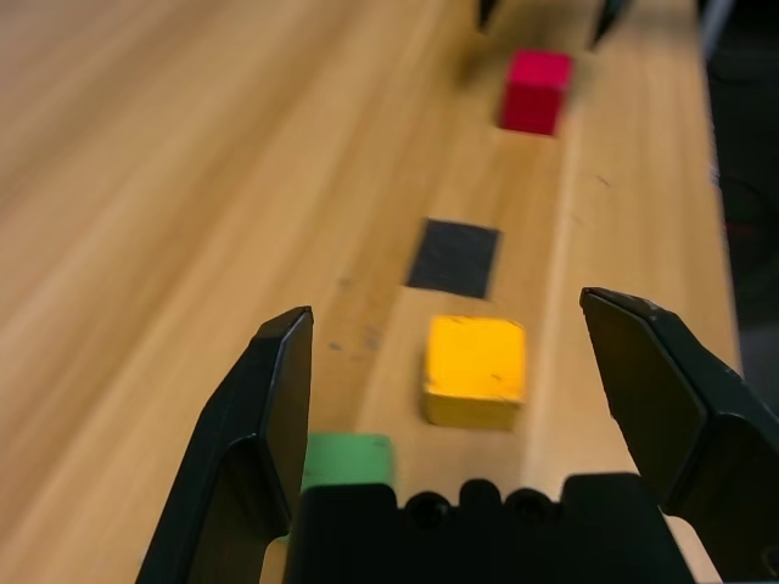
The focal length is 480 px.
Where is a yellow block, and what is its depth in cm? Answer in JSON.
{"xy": [476, 372], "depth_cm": 20.6}
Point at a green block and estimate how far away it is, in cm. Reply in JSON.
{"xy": [347, 464], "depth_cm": 18.7}
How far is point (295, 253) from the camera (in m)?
0.30
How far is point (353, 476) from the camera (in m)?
0.18
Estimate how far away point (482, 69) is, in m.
0.40
